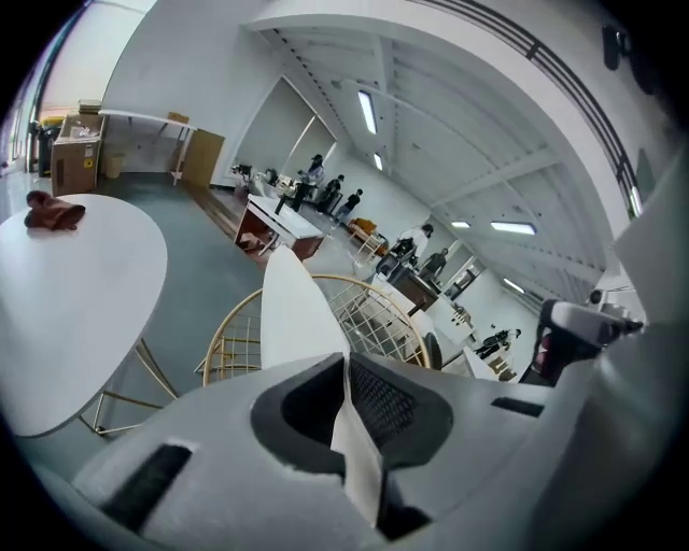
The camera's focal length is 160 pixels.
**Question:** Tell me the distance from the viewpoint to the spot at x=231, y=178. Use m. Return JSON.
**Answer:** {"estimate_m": 2.65}

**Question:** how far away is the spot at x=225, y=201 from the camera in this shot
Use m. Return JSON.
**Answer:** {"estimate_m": 2.33}

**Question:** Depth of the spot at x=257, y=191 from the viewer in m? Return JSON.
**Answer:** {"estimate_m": 2.73}

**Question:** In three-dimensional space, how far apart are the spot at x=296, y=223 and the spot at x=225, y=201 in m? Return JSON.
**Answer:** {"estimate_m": 2.10}

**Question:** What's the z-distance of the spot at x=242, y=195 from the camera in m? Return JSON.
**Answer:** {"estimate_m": 2.84}

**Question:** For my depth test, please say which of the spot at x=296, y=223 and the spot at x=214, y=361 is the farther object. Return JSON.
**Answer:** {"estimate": "spot at x=296, y=223"}

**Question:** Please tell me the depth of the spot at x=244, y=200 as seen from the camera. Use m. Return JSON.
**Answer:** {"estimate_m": 2.86}

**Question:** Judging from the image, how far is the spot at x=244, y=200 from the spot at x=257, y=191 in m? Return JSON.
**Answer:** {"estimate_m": 0.40}

